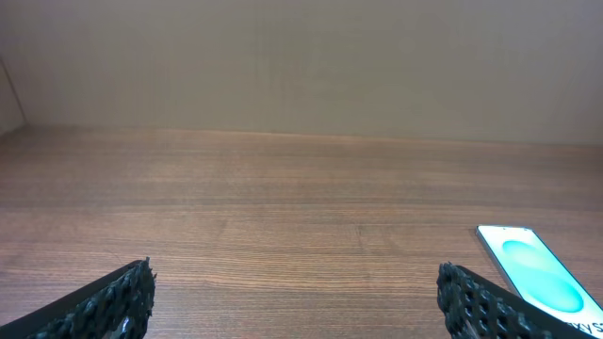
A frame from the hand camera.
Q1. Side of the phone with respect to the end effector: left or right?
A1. right

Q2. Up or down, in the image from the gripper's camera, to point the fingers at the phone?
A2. down

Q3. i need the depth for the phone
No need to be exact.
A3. around 31 cm

